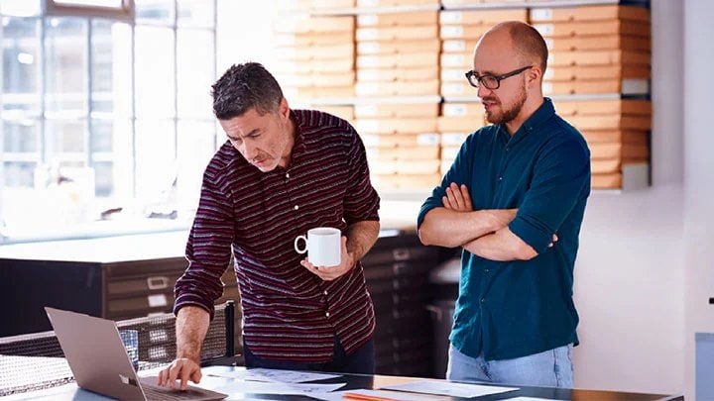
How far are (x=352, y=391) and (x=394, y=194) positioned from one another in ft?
13.5

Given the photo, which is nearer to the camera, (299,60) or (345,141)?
(345,141)

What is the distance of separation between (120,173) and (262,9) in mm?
1359

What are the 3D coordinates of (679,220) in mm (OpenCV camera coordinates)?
(1656, 102, 6840)

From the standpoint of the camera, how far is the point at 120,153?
7172 mm

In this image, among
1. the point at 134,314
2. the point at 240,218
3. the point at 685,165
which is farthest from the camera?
the point at 685,165

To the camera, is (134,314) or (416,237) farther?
(416,237)

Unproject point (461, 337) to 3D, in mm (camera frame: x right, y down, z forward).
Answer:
(286, 374, 3648)

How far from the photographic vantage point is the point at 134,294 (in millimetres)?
5539

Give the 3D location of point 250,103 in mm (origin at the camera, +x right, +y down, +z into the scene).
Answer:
(-272, -248, 3402)

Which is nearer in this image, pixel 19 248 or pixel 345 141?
pixel 345 141

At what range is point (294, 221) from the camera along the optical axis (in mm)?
3680

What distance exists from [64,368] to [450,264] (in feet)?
12.6

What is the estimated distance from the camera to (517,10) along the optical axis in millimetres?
6781

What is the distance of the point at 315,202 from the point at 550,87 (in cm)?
323

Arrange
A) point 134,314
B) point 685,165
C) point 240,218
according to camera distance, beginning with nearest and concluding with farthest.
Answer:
point 240,218
point 134,314
point 685,165

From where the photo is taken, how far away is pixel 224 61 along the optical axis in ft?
25.6

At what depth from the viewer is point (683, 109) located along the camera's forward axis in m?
6.75

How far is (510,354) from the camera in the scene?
3539 millimetres

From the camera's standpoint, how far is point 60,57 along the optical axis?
22.1 feet

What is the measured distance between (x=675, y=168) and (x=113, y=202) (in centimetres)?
296

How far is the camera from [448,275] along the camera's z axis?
7.31 meters

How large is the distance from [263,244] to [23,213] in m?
3.16
